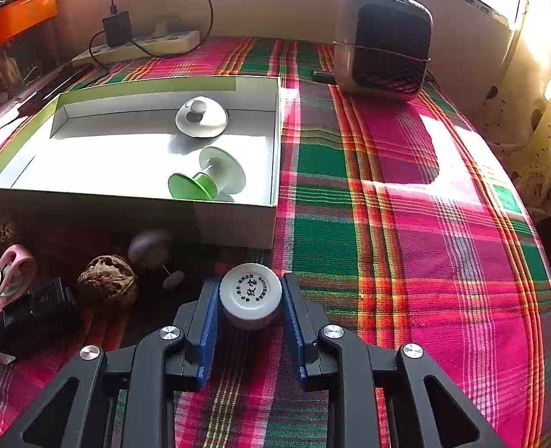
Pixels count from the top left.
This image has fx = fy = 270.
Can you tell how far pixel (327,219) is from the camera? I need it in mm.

It's about 160 mm away.

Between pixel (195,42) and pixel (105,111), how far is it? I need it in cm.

I'd say 25.2 cm.

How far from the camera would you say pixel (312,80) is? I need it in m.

Maybe 0.296 m.

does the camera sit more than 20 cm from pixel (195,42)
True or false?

True.

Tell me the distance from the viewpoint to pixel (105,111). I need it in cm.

Its depth is about 21.8 cm.

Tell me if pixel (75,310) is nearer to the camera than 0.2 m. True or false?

True.

